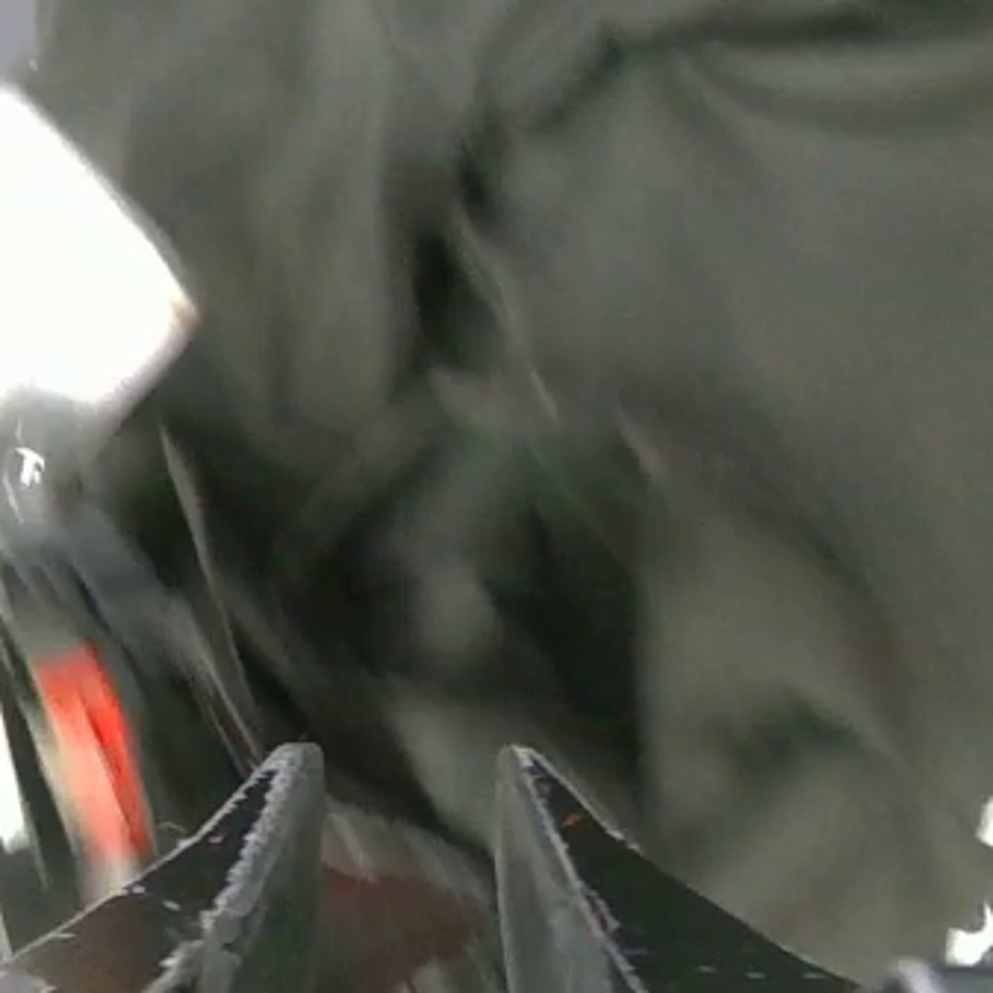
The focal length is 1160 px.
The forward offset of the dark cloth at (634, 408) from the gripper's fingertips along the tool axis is 95 millimetres.
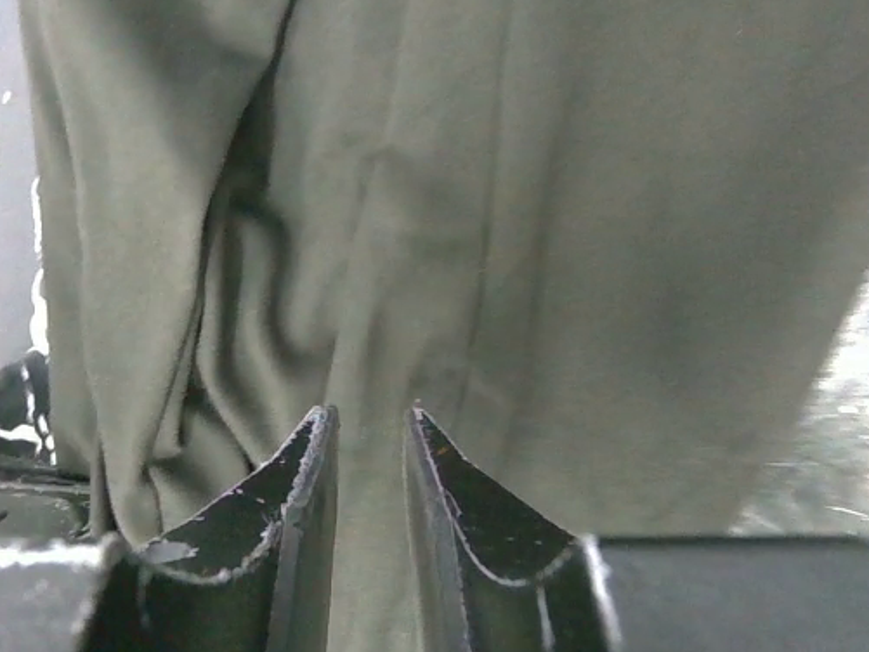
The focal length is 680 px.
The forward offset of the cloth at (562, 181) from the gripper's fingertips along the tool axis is 38 millimetres.
